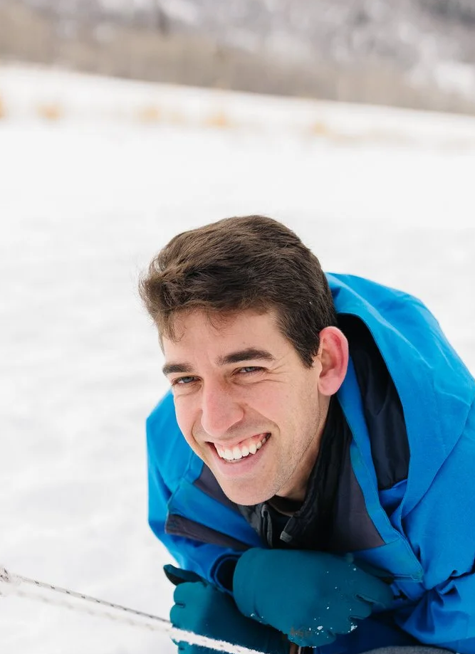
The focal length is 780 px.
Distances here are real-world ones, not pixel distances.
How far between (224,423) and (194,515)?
1.14 ft

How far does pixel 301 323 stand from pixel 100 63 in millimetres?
13346

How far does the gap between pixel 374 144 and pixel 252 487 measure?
836 cm

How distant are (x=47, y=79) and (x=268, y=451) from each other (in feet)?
35.2

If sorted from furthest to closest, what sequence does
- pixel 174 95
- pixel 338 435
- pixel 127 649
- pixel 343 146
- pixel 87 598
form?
pixel 174 95 → pixel 343 146 → pixel 127 649 → pixel 338 435 → pixel 87 598

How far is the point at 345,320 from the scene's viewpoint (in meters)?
1.31

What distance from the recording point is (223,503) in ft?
4.54

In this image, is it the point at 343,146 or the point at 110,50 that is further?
the point at 110,50

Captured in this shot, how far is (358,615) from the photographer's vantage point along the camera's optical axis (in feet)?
4.26

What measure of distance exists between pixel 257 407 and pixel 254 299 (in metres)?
0.16

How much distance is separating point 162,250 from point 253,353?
236 millimetres

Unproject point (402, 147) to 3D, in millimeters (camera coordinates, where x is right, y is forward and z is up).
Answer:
(1885, 8950, 2053)

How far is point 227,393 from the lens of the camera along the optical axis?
1.15 metres

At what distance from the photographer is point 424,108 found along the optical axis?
48.0 feet

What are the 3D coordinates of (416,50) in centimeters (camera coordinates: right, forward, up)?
(426, 1856, 659)

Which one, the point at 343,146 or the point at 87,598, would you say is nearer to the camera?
the point at 87,598

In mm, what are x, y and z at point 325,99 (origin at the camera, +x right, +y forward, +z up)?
(1555, 13761, 4023)

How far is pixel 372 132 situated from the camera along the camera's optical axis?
9661mm

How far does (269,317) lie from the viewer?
3.81 feet

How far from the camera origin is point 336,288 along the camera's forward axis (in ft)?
4.30

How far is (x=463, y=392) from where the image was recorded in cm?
120

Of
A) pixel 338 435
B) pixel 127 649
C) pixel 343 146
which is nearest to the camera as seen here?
pixel 338 435

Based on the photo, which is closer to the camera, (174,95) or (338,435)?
(338,435)
